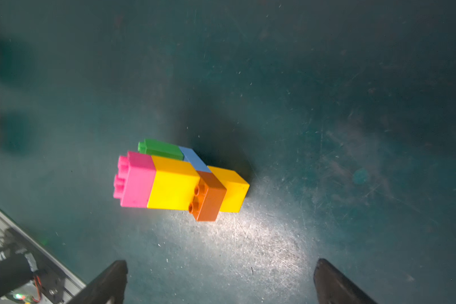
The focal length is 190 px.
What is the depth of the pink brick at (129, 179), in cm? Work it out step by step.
Physical span ≈ 3.0 cm
Edge pixels: (115, 176), (152, 184)
Span in the image = √((152 - 115)² + (184 - 176)²) = 38 px
Depth = focal length × physical span / span in the image = 190 × 3.0 / 38 = 15.0 cm
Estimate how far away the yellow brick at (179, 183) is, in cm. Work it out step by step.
Physical span ≈ 3.5 cm
Edge pixels: (154, 182), (195, 185)
Span in the image = √((195 - 154)² + (185 - 182)²) = 41 px
Depth = focal length × physical span / span in the image = 190 × 3.5 / 41 = 16.2 cm
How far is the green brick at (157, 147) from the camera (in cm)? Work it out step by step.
Physical span ≈ 4.3 cm
Edge pixels: (138, 144), (181, 152)
Span in the image = √((181 - 138)² + (152 - 144)²) = 44 px
Depth = focal length × physical span / span in the image = 190 × 4.3 / 44 = 18.6 cm
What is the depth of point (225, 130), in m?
0.225
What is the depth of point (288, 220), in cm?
20.7
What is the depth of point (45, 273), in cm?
38.5
